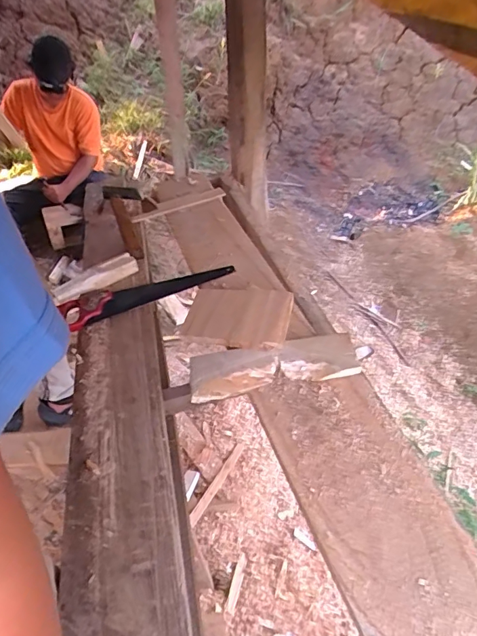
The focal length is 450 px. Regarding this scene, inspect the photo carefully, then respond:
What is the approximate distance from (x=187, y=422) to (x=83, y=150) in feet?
5.144

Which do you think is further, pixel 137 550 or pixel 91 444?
pixel 91 444

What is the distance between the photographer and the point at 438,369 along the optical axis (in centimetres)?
224.2

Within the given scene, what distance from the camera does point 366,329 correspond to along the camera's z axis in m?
2.384

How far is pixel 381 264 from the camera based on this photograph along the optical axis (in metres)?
2.718

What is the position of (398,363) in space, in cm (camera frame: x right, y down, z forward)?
(80.0, 22.8, 226.1)

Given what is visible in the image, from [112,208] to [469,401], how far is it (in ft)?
5.988

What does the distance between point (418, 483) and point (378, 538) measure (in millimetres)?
102

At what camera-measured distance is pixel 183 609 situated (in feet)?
1.785

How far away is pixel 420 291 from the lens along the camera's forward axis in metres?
2.517

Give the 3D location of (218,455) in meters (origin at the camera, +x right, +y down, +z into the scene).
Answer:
(-0.062, 0.422, 1.394)

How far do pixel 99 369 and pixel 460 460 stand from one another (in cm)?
176.6

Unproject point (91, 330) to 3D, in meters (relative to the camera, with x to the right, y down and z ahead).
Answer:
(-0.299, 0.026, 0.924)

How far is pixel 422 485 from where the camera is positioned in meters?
0.637

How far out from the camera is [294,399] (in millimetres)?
752

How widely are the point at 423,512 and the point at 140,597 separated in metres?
0.380

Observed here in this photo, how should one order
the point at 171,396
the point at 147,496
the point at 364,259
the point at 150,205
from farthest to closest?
1. the point at 364,259
2. the point at 150,205
3. the point at 171,396
4. the point at 147,496

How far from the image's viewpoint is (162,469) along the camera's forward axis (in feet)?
2.260

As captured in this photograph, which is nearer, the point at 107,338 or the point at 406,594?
the point at 406,594

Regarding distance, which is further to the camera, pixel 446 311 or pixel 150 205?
pixel 446 311

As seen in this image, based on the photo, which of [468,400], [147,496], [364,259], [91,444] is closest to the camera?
[147,496]

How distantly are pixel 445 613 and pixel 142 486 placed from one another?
0.418 metres

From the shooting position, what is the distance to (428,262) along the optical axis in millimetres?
2629
